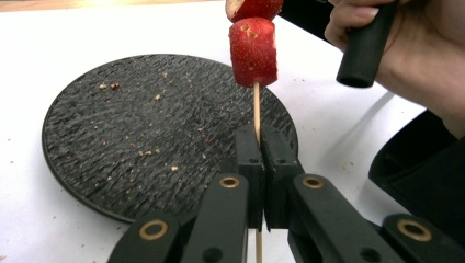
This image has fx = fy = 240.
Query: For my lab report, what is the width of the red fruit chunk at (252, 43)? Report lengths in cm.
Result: It measures about 1.9 cm.
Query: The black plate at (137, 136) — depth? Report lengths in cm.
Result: 19.8 cm, roughly.
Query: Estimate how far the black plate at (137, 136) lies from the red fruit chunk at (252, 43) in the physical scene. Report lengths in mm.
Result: Approximately 141 mm.
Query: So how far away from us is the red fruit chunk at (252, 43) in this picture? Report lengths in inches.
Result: 3.7 in, roughly.
